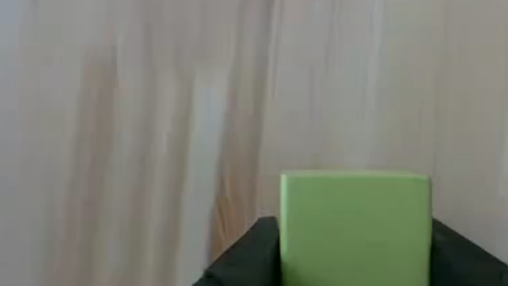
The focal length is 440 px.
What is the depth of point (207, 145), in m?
0.12
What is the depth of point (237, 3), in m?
0.13
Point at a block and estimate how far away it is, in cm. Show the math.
Pixel: (352, 213)
Opposite edges: (281, 250), (430, 250)
Apparent span = 430 - 281 = 149 px
Real span ≈ 2.9 cm
Depth = focal length · real span / apparent span = 440 · 2.9 / 149 = 8.6 cm
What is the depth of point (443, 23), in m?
0.14
